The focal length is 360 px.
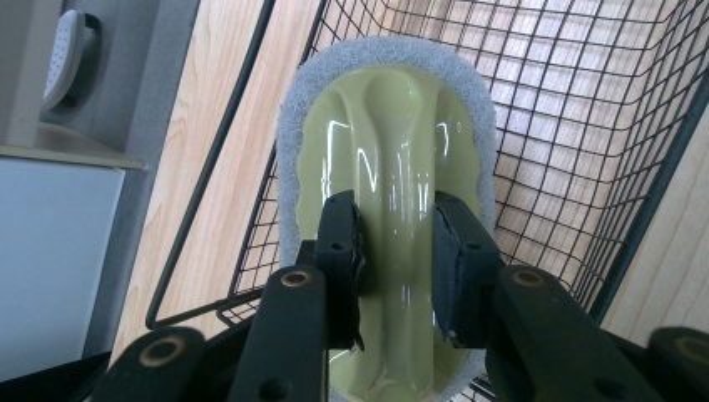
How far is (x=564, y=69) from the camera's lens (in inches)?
7.43

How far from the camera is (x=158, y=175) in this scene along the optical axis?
1.112 feet

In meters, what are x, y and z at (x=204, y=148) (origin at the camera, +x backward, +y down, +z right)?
(-0.311, -0.046, -0.129)

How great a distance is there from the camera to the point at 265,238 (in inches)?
10.77

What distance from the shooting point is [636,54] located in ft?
0.574

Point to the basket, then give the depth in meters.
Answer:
[586,126], 0.182 meters

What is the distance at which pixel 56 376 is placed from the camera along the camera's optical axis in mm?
1064

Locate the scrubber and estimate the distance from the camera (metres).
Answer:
(388, 108), 0.092 metres

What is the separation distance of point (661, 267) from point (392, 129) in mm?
165

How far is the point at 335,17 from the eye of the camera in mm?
252

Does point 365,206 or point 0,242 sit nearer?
point 365,206

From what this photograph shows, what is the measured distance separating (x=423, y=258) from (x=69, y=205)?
1.358 meters

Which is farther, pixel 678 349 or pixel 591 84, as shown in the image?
pixel 591 84

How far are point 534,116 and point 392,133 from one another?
13.8 centimetres

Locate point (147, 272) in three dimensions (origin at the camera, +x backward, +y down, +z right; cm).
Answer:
(-34.1, 6.7, -19.6)

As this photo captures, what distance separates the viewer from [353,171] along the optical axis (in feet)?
0.306

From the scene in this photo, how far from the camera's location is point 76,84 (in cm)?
150.5

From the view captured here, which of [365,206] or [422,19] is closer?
[365,206]

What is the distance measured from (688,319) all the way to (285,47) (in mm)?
288
